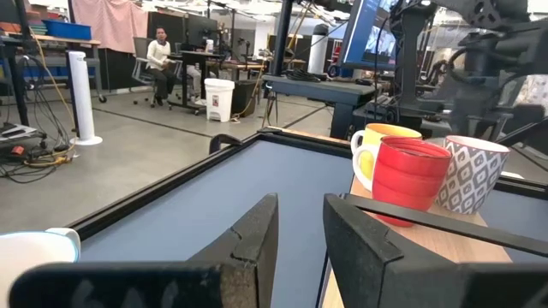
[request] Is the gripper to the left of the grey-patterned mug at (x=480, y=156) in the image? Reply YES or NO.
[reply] YES
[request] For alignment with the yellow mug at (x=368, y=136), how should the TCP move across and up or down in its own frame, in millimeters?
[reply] Shift 137 mm to the right and 67 mm down.
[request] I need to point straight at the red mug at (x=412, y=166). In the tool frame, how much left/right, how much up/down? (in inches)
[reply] The in-plane displacement from the gripper axis to the red mug at (x=412, y=166) amounts to 6.2 in to the right and 2.9 in down.
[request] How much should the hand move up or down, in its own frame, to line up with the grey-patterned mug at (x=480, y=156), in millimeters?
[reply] You'd move 76 mm down.
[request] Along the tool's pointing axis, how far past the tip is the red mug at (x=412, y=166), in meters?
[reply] Looks like 0.222 m.
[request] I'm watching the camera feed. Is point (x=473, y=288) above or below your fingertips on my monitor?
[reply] Point (x=473, y=288) appears below the fingertips in the image.
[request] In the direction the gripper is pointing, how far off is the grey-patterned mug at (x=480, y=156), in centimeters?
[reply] The grey-patterned mug at (x=480, y=156): 26.3 cm.
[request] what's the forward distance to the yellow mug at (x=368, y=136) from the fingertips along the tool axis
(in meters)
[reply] Close to 0.335 m.
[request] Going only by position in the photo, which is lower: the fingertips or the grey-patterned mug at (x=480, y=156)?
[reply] The fingertips are lower in the photo.
